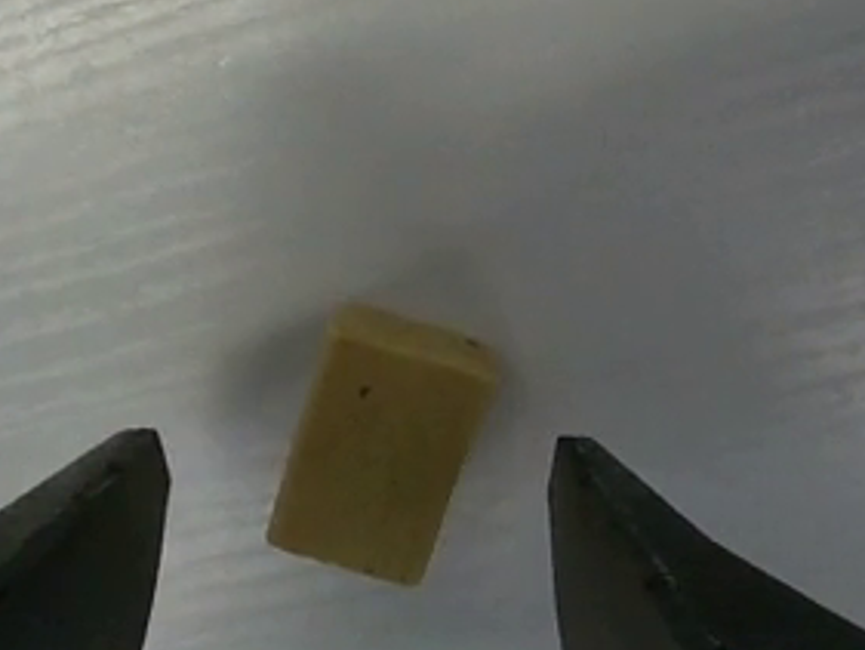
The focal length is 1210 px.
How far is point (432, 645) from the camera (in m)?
0.175
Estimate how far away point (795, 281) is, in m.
0.155
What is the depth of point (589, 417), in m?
0.163
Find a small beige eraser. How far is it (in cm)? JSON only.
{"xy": [404, 389], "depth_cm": 15.1}
